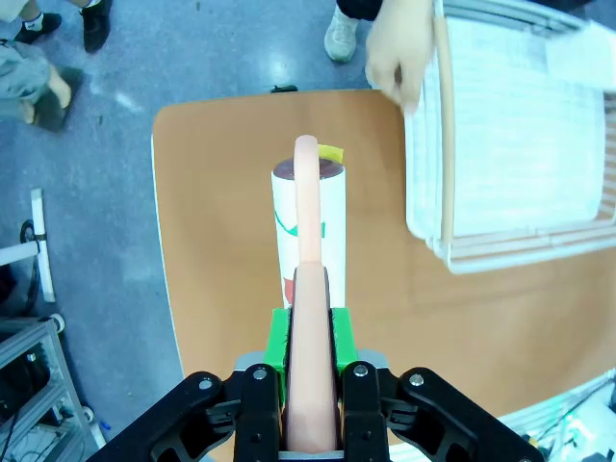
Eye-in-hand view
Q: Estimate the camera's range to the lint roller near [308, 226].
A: 14.6 centimetres
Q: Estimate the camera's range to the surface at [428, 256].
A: 49.8 centimetres
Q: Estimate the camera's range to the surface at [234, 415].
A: 9.5 centimetres
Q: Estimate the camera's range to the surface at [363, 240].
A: 48.9 centimetres
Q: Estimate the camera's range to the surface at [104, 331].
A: 128.4 centimetres
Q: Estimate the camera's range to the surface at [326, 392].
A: 10.1 centimetres
